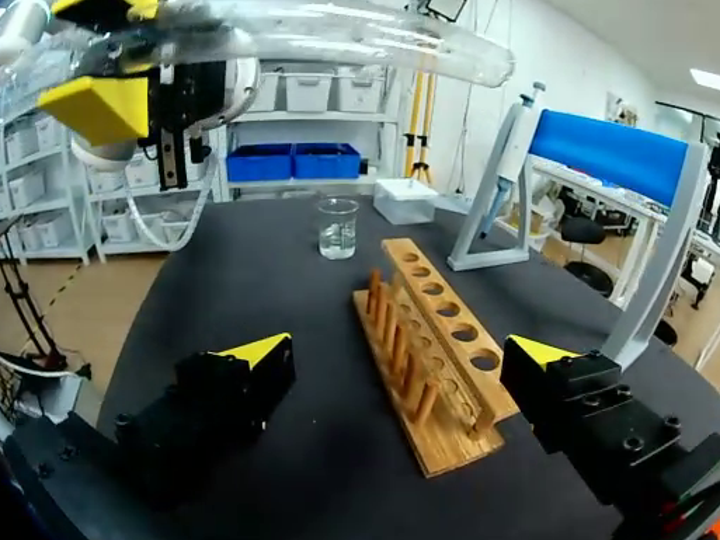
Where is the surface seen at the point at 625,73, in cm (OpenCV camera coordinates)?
(387.9, -284.2, 227.6)

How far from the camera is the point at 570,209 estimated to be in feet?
8.559

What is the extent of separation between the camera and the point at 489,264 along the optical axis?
1.520ft

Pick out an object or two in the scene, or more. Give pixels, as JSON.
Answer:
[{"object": "tube", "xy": [309, 32]}, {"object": "rack", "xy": [430, 342]}]

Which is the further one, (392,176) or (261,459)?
(392,176)

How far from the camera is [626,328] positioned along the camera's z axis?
0.185 m

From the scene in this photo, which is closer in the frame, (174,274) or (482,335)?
(482,335)

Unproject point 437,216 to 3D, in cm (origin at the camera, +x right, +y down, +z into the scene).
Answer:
(17.6, -12.1, 65.4)

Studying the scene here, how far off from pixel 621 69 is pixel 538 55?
6.603ft

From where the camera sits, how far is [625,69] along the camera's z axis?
2.240 meters

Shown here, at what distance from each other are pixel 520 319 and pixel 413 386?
20.6cm

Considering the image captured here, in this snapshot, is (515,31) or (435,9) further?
(515,31)

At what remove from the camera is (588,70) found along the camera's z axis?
7.275 ft

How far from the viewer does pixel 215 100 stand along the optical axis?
14.1 centimetres

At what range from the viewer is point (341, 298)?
0.389 metres

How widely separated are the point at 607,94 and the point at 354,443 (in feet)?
15.429

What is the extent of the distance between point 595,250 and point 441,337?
3.105 metres

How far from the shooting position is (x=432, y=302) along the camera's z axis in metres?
0.243
